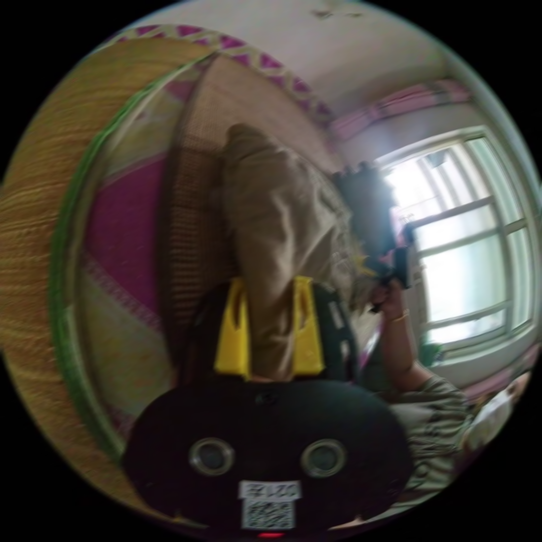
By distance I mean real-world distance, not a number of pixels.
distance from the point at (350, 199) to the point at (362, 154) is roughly 129.9cm
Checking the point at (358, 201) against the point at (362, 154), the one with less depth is the point at (358, 201).
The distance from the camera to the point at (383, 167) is 115.1cm.
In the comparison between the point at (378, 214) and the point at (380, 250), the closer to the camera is the point at (378, 214).
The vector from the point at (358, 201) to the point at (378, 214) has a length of 9.7cm.
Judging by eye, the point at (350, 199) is 55.1cm from the camera.
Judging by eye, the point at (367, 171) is 48.1cm from the camera.
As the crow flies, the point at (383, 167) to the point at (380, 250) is 125.0cm.
